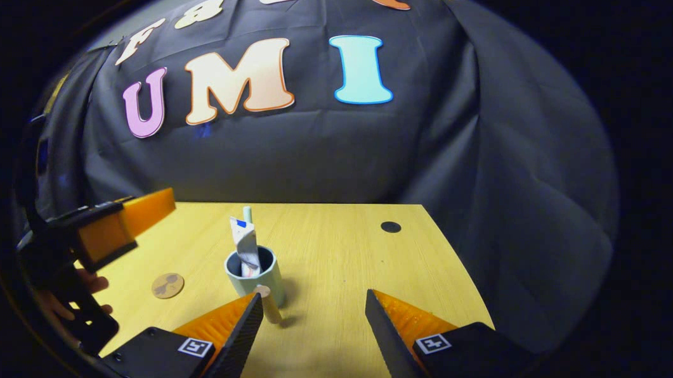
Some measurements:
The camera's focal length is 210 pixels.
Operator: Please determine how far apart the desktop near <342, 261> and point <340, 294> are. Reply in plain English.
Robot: Close to 9.5 cm.
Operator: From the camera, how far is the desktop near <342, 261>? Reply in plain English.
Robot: That's 39.1 cm.
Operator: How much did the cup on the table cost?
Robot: Can't tell from the photo
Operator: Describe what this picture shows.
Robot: A gripper with orange and black fingers reaches over a light wooden table holding a cup with items in it, in front of a dark cloth backdrop decorated with colourful letters.
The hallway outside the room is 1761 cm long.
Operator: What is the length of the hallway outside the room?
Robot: The hallway is 1761 cm long.
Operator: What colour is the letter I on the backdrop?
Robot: Light blue
